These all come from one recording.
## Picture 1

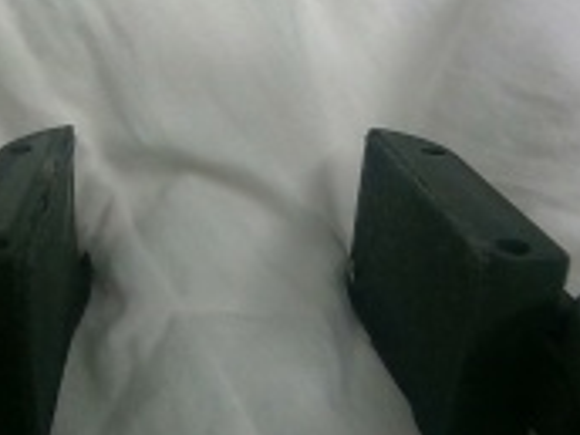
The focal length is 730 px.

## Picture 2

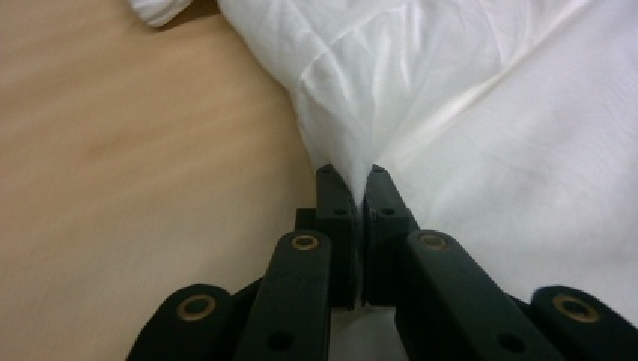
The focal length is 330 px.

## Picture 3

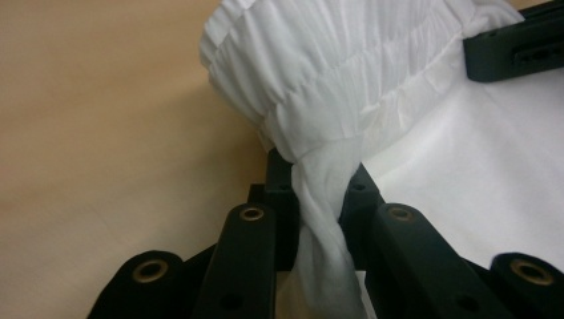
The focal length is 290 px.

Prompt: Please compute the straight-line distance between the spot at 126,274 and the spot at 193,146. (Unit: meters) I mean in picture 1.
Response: 0.024

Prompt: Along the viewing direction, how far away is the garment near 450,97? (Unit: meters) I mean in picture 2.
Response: 0.140

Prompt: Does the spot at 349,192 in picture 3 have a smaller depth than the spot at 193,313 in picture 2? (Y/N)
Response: N

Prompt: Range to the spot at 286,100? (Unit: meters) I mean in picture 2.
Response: 0.128

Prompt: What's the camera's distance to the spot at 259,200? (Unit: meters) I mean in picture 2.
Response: 0.117

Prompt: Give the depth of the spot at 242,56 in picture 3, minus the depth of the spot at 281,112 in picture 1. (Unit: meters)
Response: -0.031

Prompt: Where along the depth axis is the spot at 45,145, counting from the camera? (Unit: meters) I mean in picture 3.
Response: 0.131

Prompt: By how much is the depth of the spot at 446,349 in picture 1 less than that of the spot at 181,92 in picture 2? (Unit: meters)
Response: 0.057

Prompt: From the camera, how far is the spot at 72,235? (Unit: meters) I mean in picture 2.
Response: 0.110

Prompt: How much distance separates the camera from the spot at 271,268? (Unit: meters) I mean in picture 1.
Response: 0.102

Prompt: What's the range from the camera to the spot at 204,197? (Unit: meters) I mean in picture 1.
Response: 0.108

